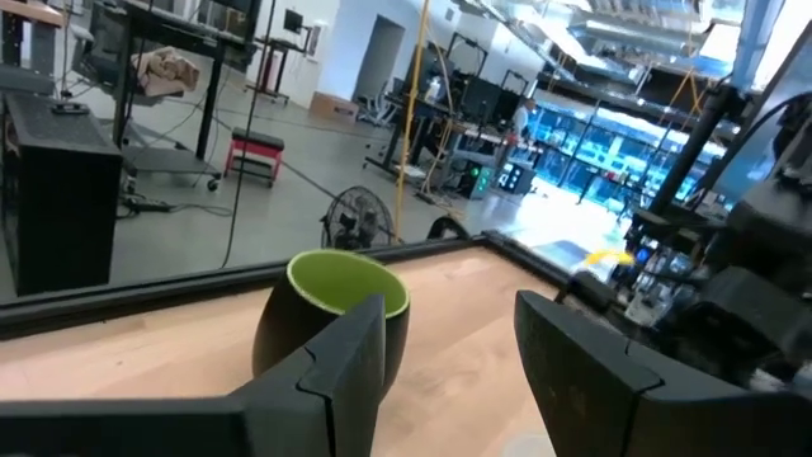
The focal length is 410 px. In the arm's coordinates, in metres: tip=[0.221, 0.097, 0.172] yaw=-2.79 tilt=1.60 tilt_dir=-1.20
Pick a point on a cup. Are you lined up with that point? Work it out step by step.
Cup: at (331, 278)
Going straight down, the gripper lands: below the image
Gap right in the image ≈ -0.039 m
Gap up in the image ≈ 0.181 m
Image right, in the arm's axes = (cos(yaw), sin(yaw)) = (cos(-2.79), sin(-2.79)) = (-0.939, -0.344)
Image up, in the arm's axes = (-sin(yaw), cos(yaw)) = (0.344, -0.939)
Move = gap right * image right + gap up * image up = -0.039 * (-0.939, -0.344) + 0.181 * (0.344, -0.939) = (0.099, -0.157) m
Target = tip + move = (0.221, 0.097) + (0.099, -0.157) = (0.320, -0.060) m
Distance to move = sqrt(0.099^2 + (-0.157)^2) = 0.186 m
Lined up (within 0.02 m)? 0.186 >= 0.02, so no
